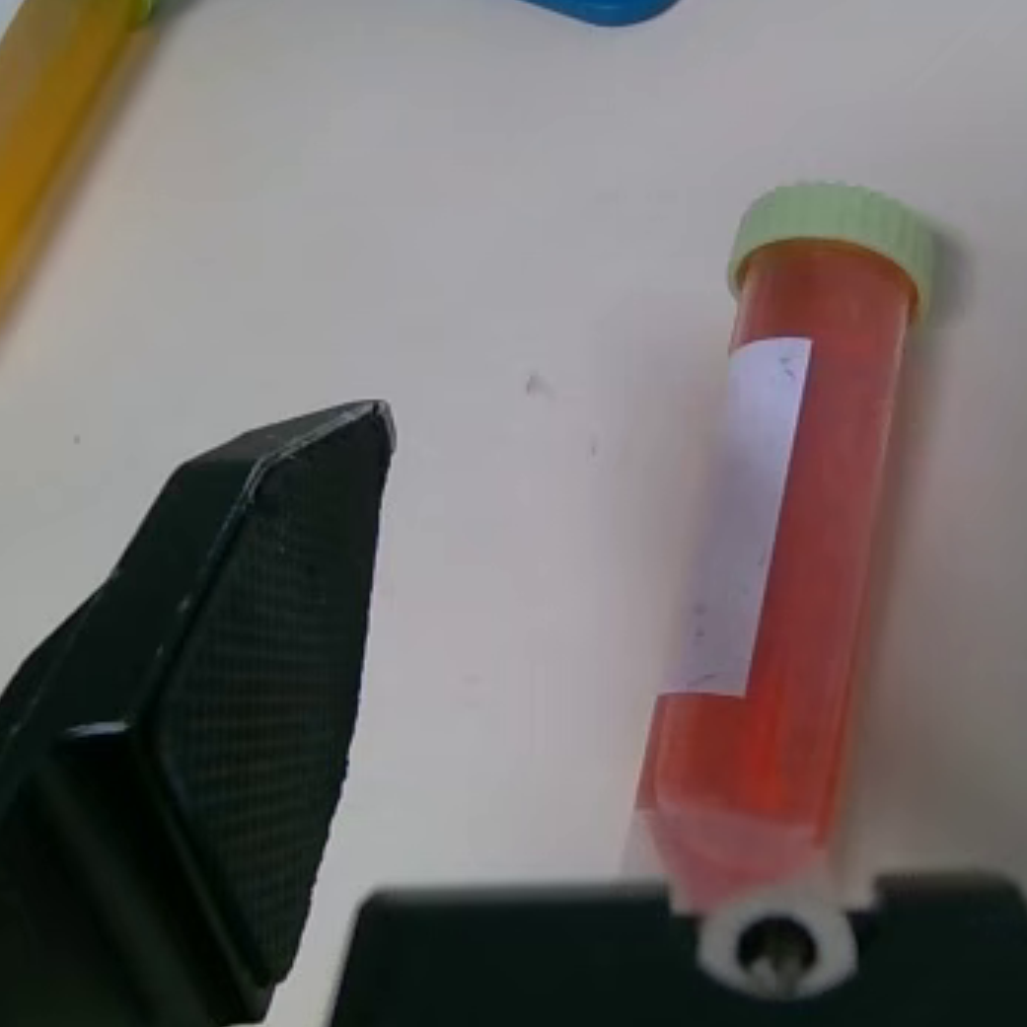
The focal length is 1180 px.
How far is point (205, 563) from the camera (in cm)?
6.9
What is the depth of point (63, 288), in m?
0.236
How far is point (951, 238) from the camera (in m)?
0.214
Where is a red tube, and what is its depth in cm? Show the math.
Location: (788, 575)
Opposite edges: (698, 536), (871, 565)
Apparent size = √((871 - 698)² + (565 - 536)²) = 175 px
Actual size ≈ 2.6 cm
Distance = focal length × actual size / apparent size = 1180 × 2.6 / 175 = 17.5 cm
